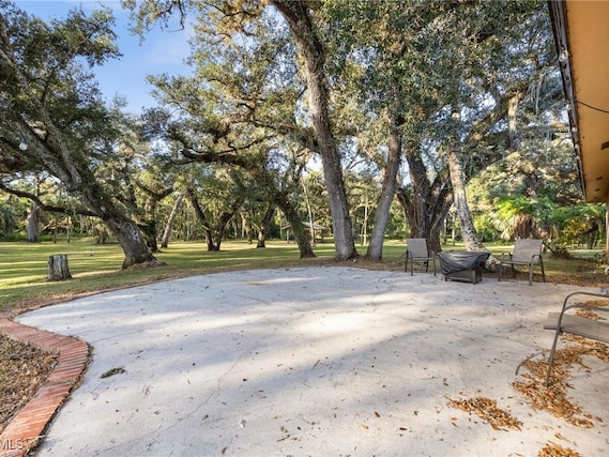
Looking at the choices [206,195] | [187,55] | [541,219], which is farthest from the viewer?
[206,195]

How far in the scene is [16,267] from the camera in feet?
37.4

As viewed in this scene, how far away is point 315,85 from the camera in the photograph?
9.42m

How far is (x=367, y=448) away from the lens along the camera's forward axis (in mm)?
1729

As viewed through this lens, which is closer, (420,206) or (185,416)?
(185,416)

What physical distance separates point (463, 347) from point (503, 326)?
96 cm

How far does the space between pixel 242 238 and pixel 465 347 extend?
47012mm

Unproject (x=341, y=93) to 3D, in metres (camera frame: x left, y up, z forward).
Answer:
(-1.13, 4.13, 9.88)

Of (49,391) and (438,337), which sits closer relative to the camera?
(49,391)

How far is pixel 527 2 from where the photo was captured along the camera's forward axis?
551cm

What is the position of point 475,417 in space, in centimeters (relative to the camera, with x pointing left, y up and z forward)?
(-104, -115, 200)

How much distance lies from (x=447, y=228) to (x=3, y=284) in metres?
40.7

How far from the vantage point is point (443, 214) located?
439 inches

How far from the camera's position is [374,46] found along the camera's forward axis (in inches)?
247

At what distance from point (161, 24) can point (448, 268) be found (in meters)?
9.98

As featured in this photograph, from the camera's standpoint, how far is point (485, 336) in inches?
134

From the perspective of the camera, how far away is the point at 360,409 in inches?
82.1

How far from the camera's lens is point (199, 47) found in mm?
10324

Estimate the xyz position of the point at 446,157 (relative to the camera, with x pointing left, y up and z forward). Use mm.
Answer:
(-3944, 1967, 9093)

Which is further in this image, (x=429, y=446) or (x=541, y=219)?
(x=541, y=219)

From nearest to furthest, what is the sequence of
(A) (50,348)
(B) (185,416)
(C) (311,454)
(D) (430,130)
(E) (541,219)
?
(C) (311,454) < (B) (185,416) < (A) (50,348) < (D) (430,130) < (E) (541,219)

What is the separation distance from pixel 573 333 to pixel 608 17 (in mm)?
2366

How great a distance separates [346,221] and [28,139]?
31.0ft
